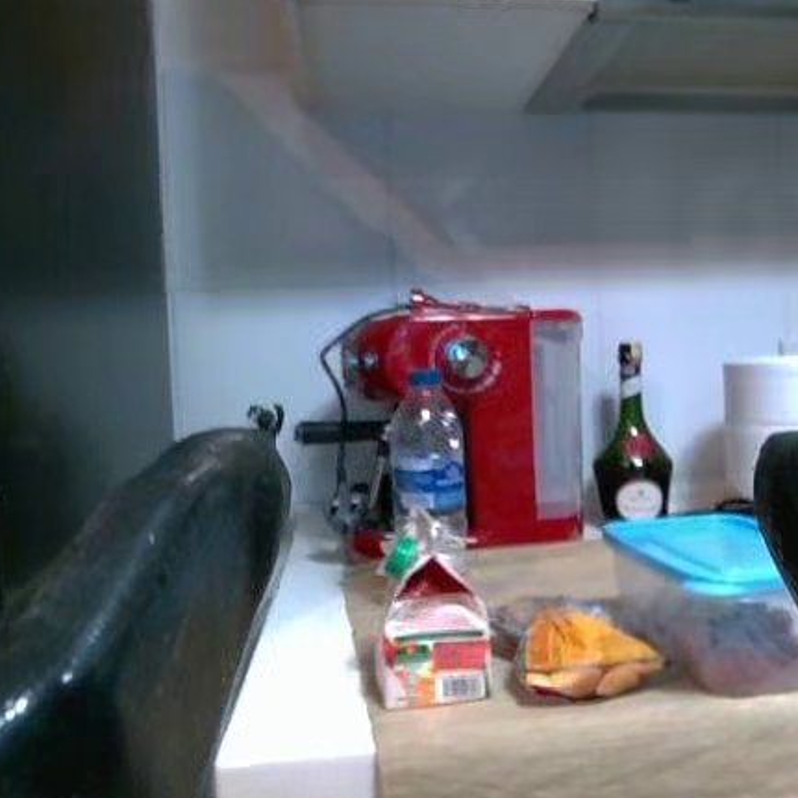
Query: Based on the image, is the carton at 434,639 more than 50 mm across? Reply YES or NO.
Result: YES
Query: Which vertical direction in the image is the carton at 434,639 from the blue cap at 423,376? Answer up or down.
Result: down
